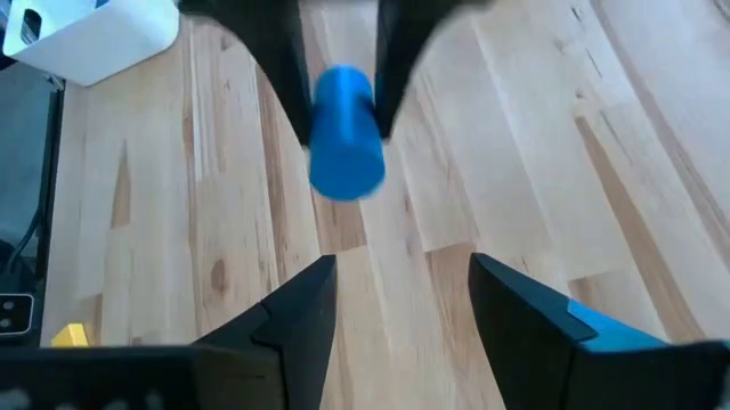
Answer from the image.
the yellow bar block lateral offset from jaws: Left: 12.7 inches.
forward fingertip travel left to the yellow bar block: 8.3 inches.
